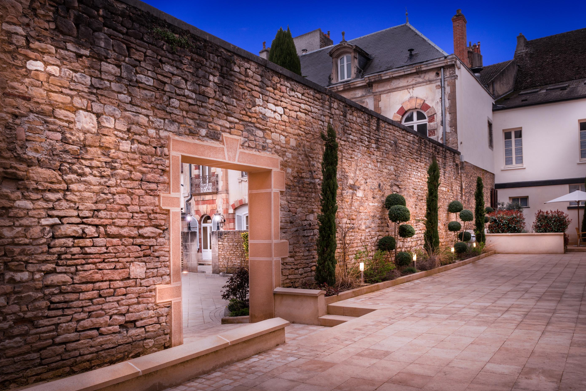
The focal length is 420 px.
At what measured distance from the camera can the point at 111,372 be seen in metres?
3.11

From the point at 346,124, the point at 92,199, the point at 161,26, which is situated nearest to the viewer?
the point at 92,199

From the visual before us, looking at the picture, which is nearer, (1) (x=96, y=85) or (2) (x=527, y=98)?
(1) (x=96, y=85)

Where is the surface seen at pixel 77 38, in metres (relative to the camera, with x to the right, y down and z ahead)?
(-1.93, -1.41, 3.74)

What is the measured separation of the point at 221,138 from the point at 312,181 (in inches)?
86.0

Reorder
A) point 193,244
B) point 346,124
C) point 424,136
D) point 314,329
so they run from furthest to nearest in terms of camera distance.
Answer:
point 193,244 > point 424,136 > point 346,124 > point 314,329

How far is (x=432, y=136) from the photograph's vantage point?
14.6m

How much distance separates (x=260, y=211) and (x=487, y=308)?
3.40m

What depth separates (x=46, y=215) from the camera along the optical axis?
3499 mm

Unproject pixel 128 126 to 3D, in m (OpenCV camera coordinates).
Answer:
(-1.63, -0.68, 4.15)

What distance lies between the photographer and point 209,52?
5.10 m

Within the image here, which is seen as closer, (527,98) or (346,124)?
(346,124)

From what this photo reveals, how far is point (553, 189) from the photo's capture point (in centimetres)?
1760

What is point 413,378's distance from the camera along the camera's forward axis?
3.21 m

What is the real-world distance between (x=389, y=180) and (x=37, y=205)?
299 inches

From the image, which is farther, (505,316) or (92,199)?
(505,316)

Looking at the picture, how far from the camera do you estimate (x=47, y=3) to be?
3.53 metres

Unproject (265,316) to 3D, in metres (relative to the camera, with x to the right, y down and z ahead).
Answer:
(-0.39, 1.74, 6.05)

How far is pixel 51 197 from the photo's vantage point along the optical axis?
353cm

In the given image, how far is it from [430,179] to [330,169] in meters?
5.24

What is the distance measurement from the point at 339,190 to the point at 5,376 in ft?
18.4

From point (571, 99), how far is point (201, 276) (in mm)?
16300

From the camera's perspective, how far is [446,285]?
25.8 feet
